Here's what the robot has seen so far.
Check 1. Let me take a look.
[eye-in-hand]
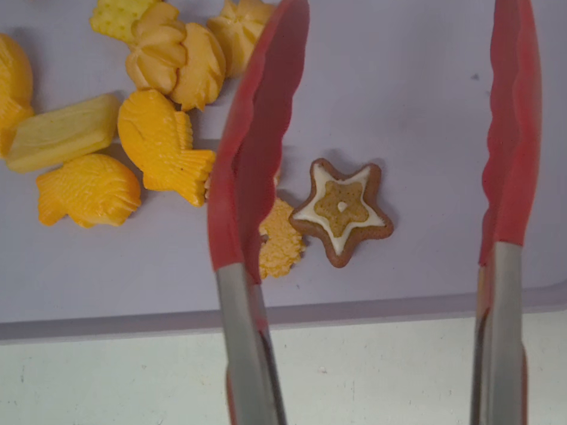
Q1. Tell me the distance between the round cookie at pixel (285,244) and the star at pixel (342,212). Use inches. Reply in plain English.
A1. ~1.3 inches

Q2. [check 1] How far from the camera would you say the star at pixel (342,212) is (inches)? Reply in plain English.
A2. I'd say 8.1 inches.

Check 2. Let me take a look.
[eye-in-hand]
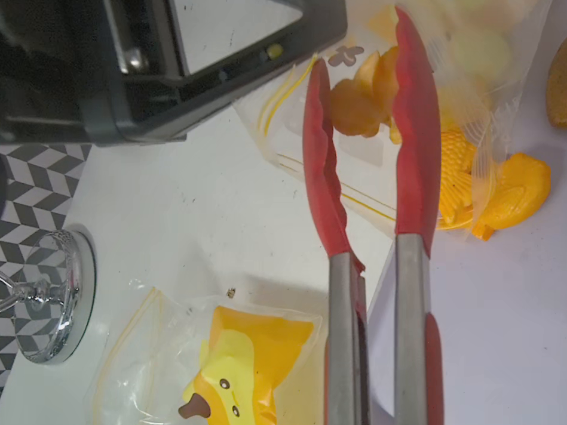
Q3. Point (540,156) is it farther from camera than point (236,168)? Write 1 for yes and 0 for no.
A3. 0

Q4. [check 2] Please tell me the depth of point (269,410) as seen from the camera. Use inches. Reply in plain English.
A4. 8.9 inches or so.

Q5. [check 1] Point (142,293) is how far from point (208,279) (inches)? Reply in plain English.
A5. Around 1.5 inches.

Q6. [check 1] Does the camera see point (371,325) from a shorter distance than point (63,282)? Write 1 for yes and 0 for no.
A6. 1

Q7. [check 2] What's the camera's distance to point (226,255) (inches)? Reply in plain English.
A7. 13.6 inches.

